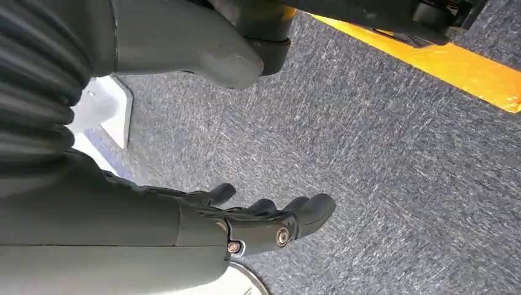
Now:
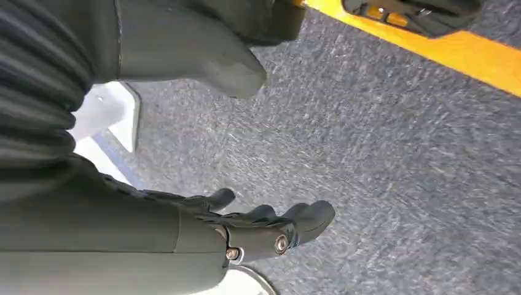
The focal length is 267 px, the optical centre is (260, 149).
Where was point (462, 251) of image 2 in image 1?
[442, 249]
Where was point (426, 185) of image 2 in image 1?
[409, 187]
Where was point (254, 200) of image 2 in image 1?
[246, 198]
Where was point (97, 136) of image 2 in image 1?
[89, 132]
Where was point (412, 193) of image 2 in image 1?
[397, 194]
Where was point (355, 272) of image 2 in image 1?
[342, 269]
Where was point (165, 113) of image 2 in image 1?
[158, 110]
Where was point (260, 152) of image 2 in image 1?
[251, 152]
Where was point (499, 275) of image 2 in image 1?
[475, 272]
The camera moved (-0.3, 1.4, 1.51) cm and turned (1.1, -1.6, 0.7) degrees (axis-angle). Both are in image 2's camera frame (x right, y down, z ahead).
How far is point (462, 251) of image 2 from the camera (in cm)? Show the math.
Same point in image 1: (442, 249)
Lens distortion: small
With the camera's turn undone = (442, 249) rotated by (-1.1, 1.6, -0.7) degrees = (456, 255)
Parallax in x = 456 - 462 = -6 px, too small to triangulate
Estimated depth ≈ 53.2 cm
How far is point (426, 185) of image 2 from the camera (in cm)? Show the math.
Same point in image 1: (409, 187)
Lens distortion: small
With the camera's turn undone = (409, 187) rotated by (-1.1, 1.6, -0.7) degrees = (420, 191)
Parallax in x = 420 - 426 = -6 px, too small to triangulate
Estimated depth ≈ 54.2 cm
